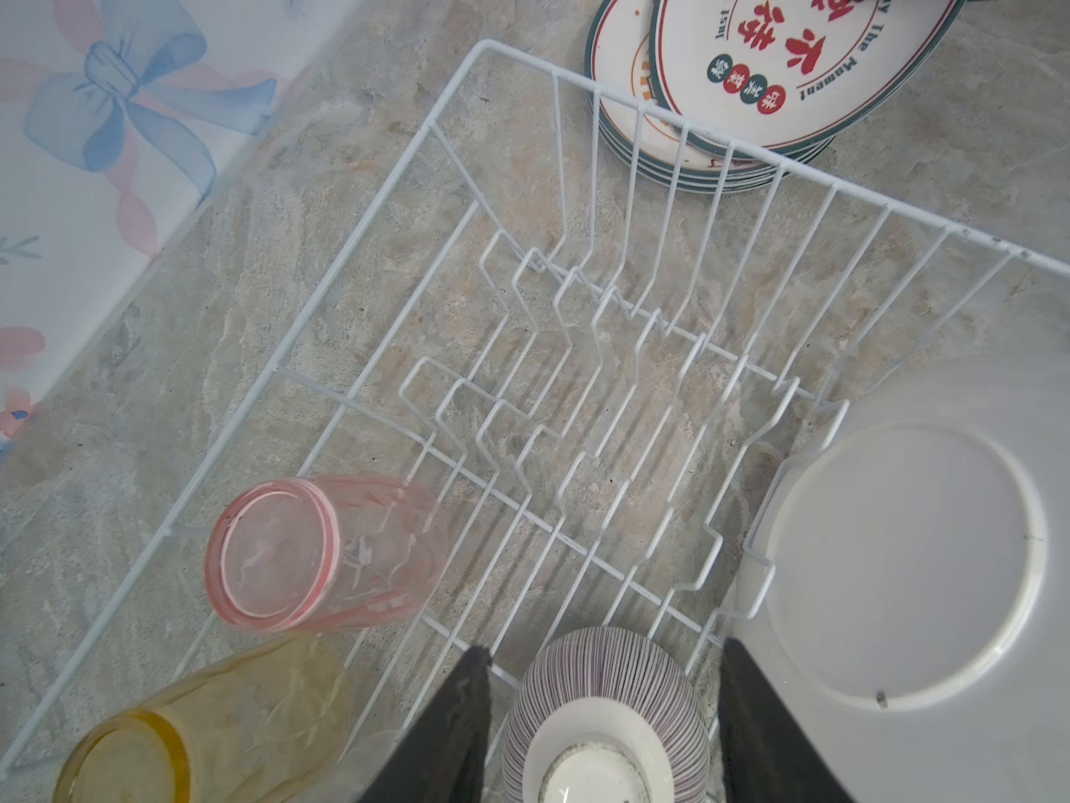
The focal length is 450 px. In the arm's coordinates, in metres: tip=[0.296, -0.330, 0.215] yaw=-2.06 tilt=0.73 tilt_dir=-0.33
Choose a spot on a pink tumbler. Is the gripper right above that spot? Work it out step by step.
Pink tumbler: at (326, 550)
Spot straight below the gripper: (633, 584)
Error right in the image ≈ -0.131 m
Error up in the image ≈ 0.021 m
Image right, in the arm's axes = (cos(yaw), sin(yaw)) = (cos(-2.06), sin(-2.06)) = (-0.470, -0.883)
Image up, in the arm's axes = (-sin(yaw), cos(yaw)) = (0.883, -0.470)
Move = error right × image right + error up × image up = -0.131 × (-0.470, -0.883) + 0.021 × (0.883, -0.470) = (0.080, 0.106) m
Goal = tip + move = (0.296, -0.330) + (0.080, 0.106) = (0.376, -0.224) m
Distance to move = √(0.080² + 0.106²) = 0.133 m
Lined up (within 0.02 m)? 0.133 ≥ 0.02, so no
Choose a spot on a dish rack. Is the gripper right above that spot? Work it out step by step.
Dish rack: at (575, 344)
Spot straight below the gripper: (633, 584)
Error right in the image ≈ -0.037 m
Error up in the image ≈ 0.151 m
Image right, in the arm's axes = (cos(yaw), sin(yaw)) = (cos(-2.06), sin(-2.06)) = (-0.470, -0.883)
Image up, in the arm's axes = (-sin(yaw), cos(yaw)) = (0.883, -0.470)
Move = error right × image right + error up × image up = -0.037 × (-0.470, -0.883) + 0.151 × (0.883, -0.470) = (0.151, -0.038) m
Goal = tip + move = (0.296, -0.330) + (0.151, -0.038) = (0.447, -0.368) m
Distance to move = √(0.151² + (-0.038)²) = 0.156 m
Lined up (within 0.02 m)? 0.156 ≥ 0.02, so no
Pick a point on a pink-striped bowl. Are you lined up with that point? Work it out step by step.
Pink-striped bowl: at (580, 737)
Spot straight below the gripper: (633, 584)
Error right in the image ≈ -0.023 m
Error up in the image ≈ -0.057 m
Image right, in the arm's axes = (cos(yaw), sin(yaw)) = (cos(-2.06), sin(-2.06)) = (-0.470, -0.883)
Image up, in the arm's axes = (-sin(yaw), cos(yaw)) = (0.883, -0.470)
Move = error right × image right + error up × image up = -0.023 × (-0.470, -0.883) + (-0.057) × (0.883, -0.470) = (-0.040, 0.047) m
Goal = tip + move = (0.296, -0.330) + (-0.040, 0.047) = (0.256, -0.283) m
Distance to move = √((-0.040)² + 0.047²) = 0.062 m
Lined up (within 0.02 m)? 0.062 ≥ 0.02, so no
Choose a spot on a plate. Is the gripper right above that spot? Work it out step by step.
Plate: at (772, 68)
Spot straight below the gripper: (633, 584)
Error right in the image ≈ 0.111 m
Error up in the image ≈ 0.328 m
Image right, in the arm's axes = (cos(yaw), sin(yaw)) = (cos(-2.06), sin(-2.06)) = (-0.470, -0.883)
Image up, in the arm's axes = (-sin(yaw), cos(yaw)) = (0.883, -0.470)
Move = error right × image right + error up × image up = 0.111 × (-0.470, -0.883) + 0.328 × (0.883, -0.470) = (0.237, -0.252) m
Goal = tip + move = (0.296, -0.330) + (0.237, -0.252) = (0.533, -0.582) m
Distance to move = √(0.237² + (-0.252)²) = 0.346 m
Lined up (within 0.02 m)? 0.346 ≥ 0.02, so no
